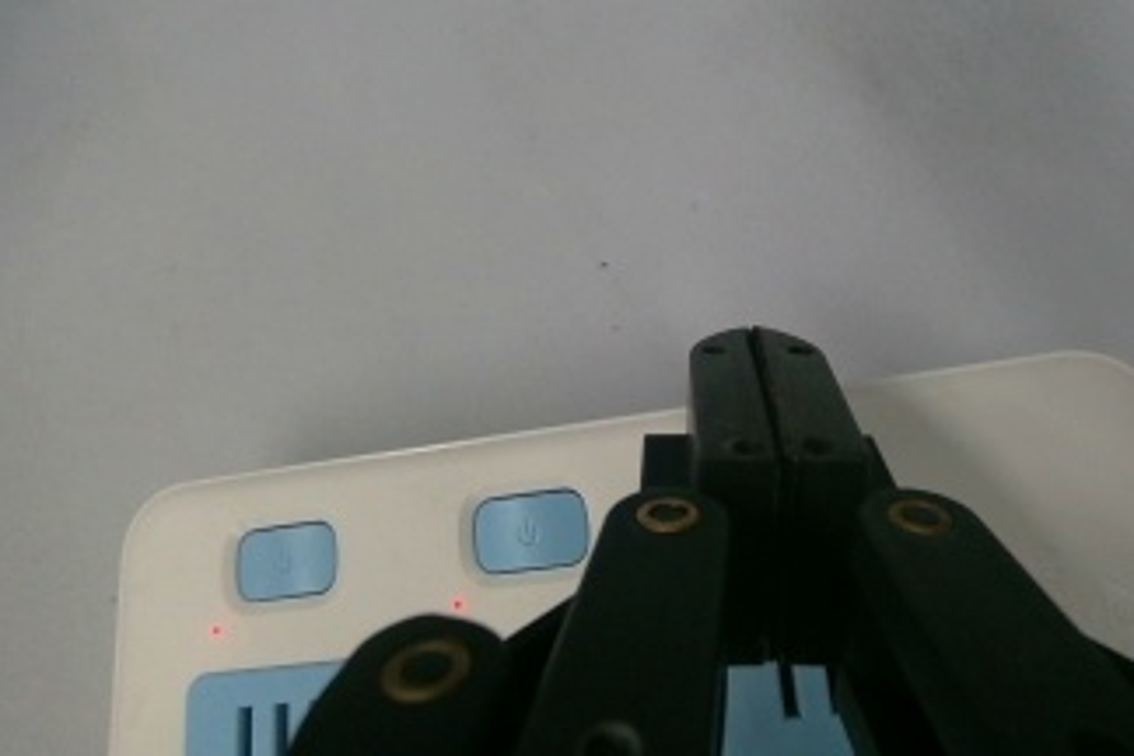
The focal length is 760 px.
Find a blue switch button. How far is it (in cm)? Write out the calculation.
Position in the image: (526, 533)
Edge pixels: (526, 495), (535, 568)
Span in pixels = sqrt((535 - 526)**2 + (568 - 495)**2) = 74 px
Physical span ~ 1.1 cm
Depth = focal length * physical span / span in pixels = 760 * 1.1 / 74 = 11.3 cm
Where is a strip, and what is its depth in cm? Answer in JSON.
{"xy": [1013, 456], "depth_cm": 10.4}
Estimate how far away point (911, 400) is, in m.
0.108
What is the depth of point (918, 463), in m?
0.106
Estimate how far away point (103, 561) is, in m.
0.163
